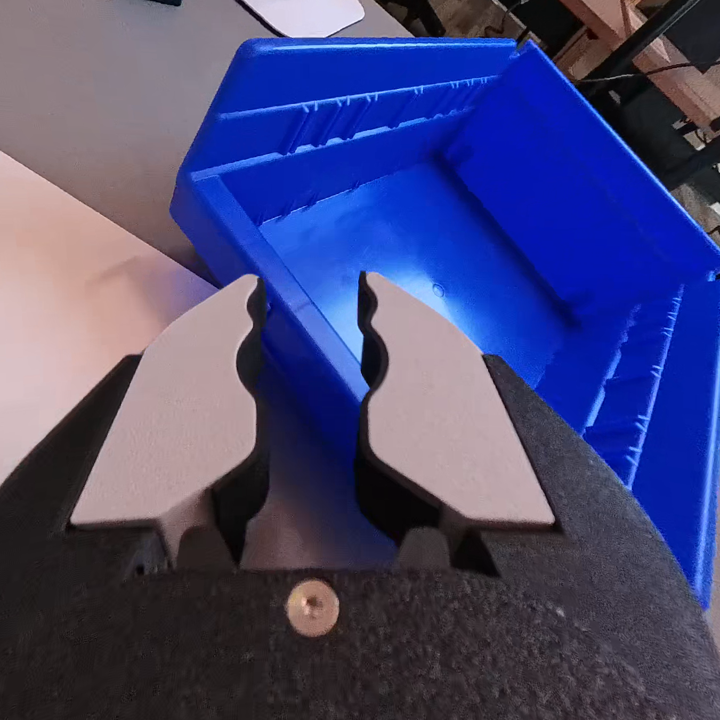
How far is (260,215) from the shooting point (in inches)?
8.52

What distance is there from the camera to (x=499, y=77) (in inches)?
12.16

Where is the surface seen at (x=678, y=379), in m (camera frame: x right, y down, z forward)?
(0.156, 0.007, 0.236)

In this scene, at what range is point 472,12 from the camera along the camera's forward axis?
3035 mm

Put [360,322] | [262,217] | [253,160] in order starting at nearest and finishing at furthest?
[360,322]
[253,160]
[262,217]

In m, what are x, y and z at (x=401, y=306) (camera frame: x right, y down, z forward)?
(0.010, -0.015, 0.111)

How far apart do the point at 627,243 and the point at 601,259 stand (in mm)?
20

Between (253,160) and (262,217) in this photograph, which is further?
(262,217)

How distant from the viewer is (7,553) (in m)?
0.06

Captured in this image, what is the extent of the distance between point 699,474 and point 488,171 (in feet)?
0.87

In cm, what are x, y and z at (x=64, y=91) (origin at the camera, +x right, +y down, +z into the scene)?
(-15.3, -13.9, 19.1)

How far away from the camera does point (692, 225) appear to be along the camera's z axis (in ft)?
1.01

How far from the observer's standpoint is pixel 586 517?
0.231 ft

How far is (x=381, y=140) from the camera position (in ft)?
0.82

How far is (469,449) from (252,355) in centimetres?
5.3

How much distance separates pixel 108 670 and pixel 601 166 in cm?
37.7

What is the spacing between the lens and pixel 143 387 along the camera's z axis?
0.08 meters

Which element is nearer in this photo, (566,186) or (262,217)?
(262,217)

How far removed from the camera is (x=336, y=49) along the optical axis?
153 millimetres

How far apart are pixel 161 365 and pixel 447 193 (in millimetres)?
316

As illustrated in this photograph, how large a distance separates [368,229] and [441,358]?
0.20 metres

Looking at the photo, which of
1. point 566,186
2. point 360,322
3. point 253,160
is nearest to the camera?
point 360,322
